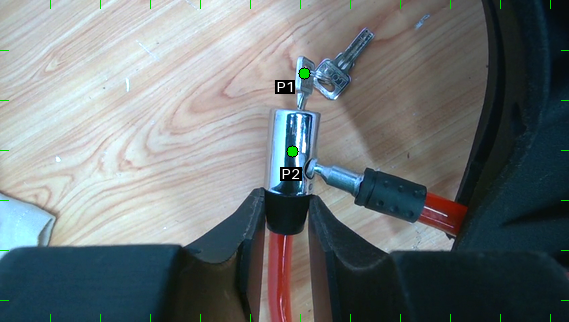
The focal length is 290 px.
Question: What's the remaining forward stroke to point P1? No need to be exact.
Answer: Still 5 cm.

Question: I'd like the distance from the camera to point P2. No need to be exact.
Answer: 13 cm or so.

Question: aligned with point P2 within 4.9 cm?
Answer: yes

